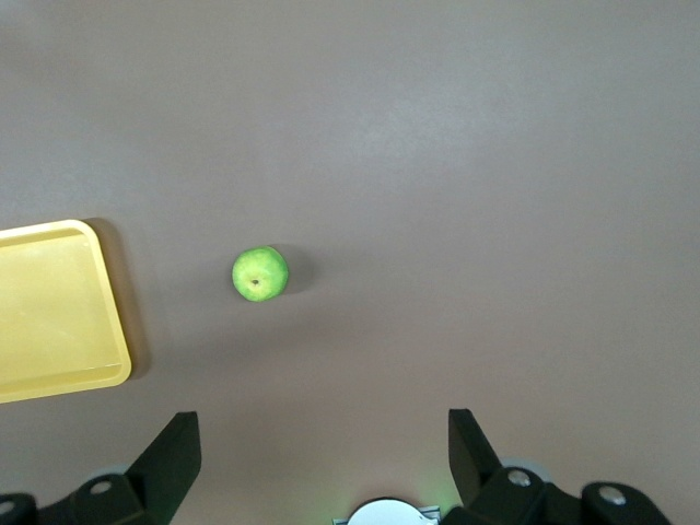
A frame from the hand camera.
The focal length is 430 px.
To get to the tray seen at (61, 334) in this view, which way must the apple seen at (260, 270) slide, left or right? left
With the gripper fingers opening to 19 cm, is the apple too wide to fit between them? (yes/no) No
